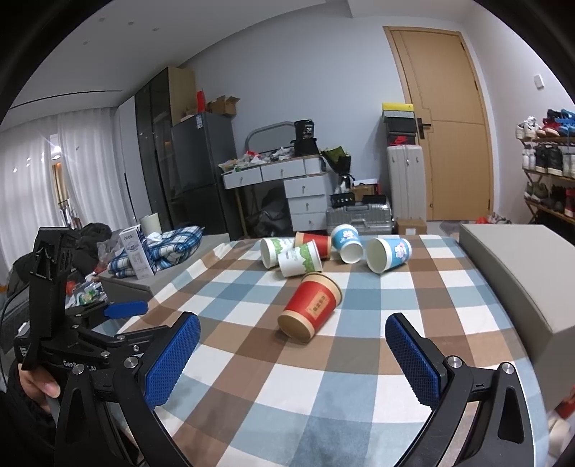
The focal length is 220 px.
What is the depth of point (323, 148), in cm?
202.4
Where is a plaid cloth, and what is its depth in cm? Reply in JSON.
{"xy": [258, 398], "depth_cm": 20.9}
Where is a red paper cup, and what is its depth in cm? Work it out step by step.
Location: (316, 297)
Opposite edges: (291, 337), (329, 278)
Size in the image = sqrt((329 - 291)^2 + (337 - 278)^2) = 70 px
Physical size ≈ 9.9 cm
Depth = focal length * physical size / size in the image = 220 * 9.9 / 70 = 31.1 cm
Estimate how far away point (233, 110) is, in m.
2.10
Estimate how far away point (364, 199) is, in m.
1.52
